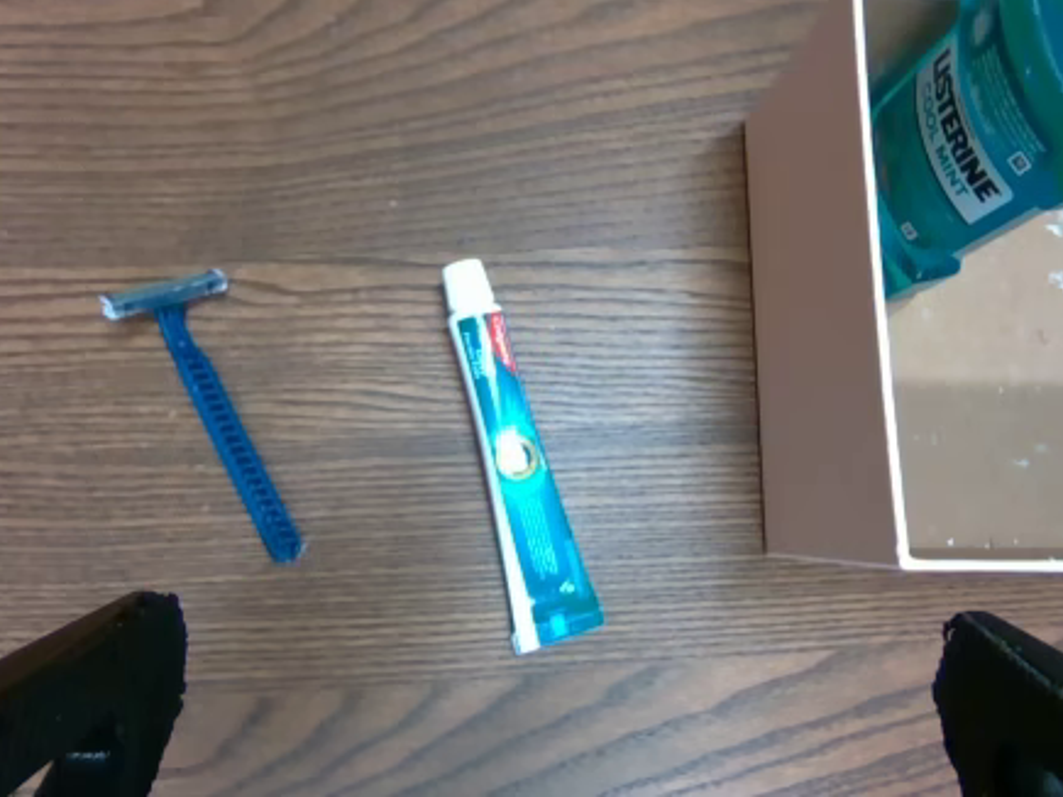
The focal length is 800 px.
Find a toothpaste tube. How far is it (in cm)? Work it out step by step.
Pixel: (558, 612)
Opposite edges: (488, 280), (560, 639)
Size in pixels = √((560 - 488)² + (639 - 280)²) = 366 px
Physical size ≈ 13.4 cm
Depth = focal length × physical size / size in pixels = 800 × 13.4 / 366 = 29.3 cm
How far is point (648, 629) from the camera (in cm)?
29.6
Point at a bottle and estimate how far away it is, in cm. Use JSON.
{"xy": [1025, 121], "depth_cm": 22.2}
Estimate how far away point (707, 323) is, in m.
0.324
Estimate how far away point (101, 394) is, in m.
0.292
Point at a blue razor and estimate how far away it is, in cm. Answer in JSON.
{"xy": [167, 297], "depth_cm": 29.1}
